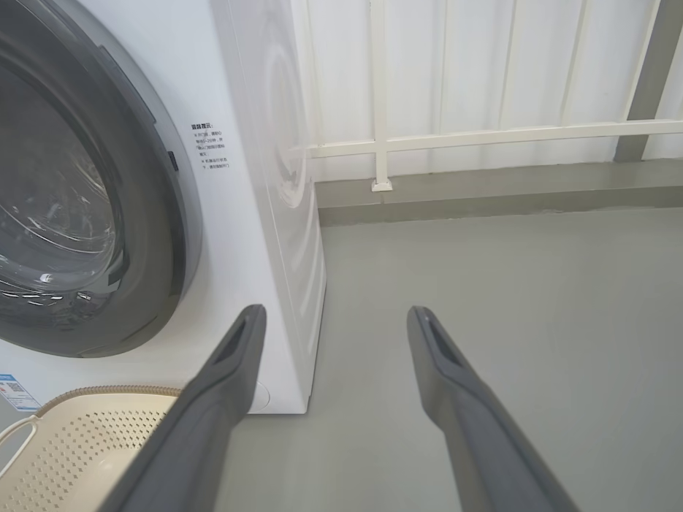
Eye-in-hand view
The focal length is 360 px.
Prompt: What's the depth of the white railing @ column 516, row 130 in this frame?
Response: 1119 mm

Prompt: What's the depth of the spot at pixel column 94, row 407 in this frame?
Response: 528 mm

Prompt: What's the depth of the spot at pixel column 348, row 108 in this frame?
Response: 1129 mm

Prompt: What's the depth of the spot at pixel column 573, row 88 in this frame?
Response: 1068 mm

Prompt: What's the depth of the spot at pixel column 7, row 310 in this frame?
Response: 438 mm

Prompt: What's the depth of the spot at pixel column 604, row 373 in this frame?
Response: 599 mm

